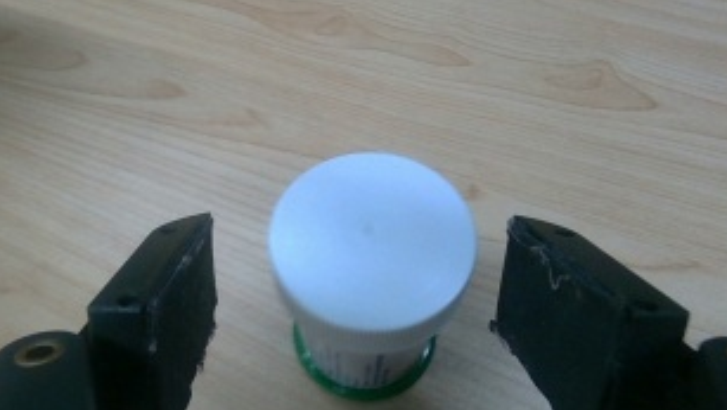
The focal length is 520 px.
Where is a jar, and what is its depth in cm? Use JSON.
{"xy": [368, 271], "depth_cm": 9.5}
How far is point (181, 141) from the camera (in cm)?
18.6
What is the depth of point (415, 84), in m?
0.19
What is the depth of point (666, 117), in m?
0.18
